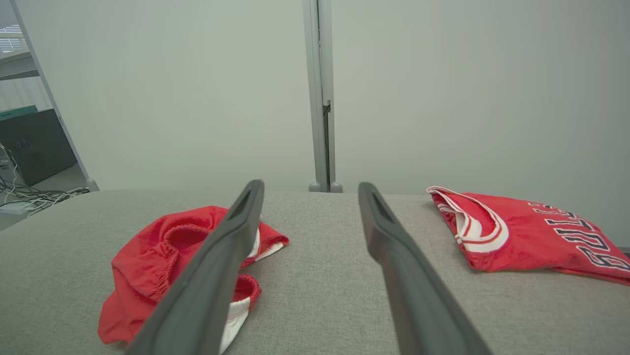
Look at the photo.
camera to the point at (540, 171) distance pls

629 mm

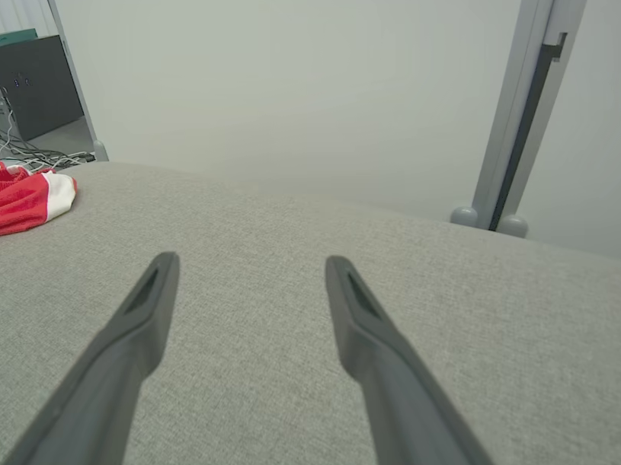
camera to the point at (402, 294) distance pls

282 mm

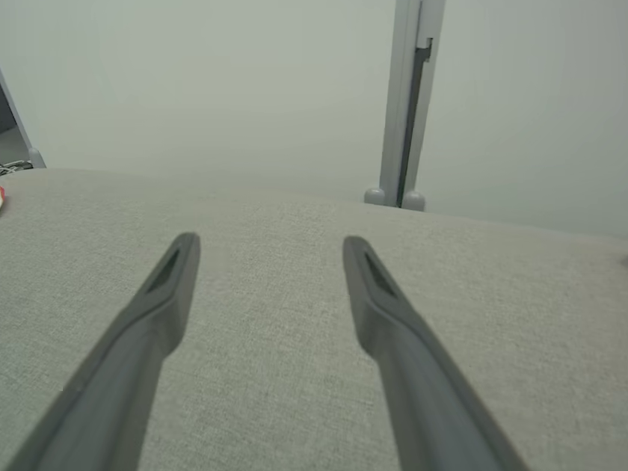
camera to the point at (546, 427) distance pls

207 mm

